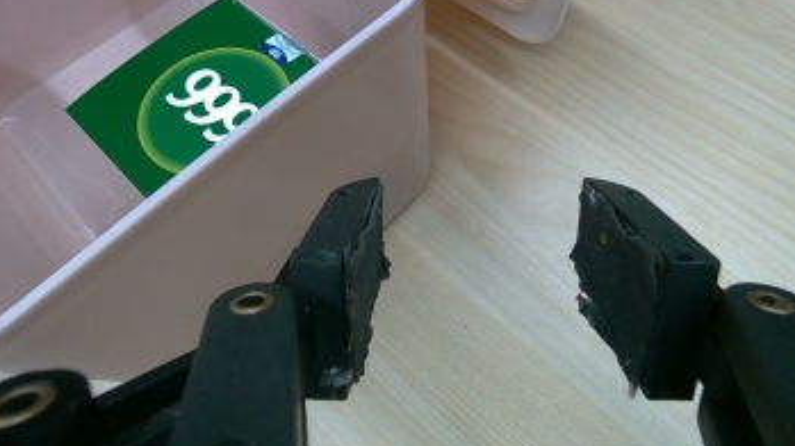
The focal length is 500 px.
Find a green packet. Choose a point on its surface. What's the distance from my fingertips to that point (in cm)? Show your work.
Where the fingertips would meet: pixel (478, 215), depth ≈ 11.2 cm
Green packet: pixel (206, 76), depth ≈ 17.9 cm
Ahead = object depth − fingertip depth = 17.9 − 11.2 = 6.7 cm
Right of the fingertips ≈ -9.3 cm
Down from the fingertips ≈ -4.6 cm
Straight-line distance = √(ahead² + right² + down²) = √(6.7² + (-9.3)² + (-4.6)²) = 12.4 cm
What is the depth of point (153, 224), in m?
0.11
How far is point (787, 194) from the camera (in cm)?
23.7
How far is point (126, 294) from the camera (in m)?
0.11
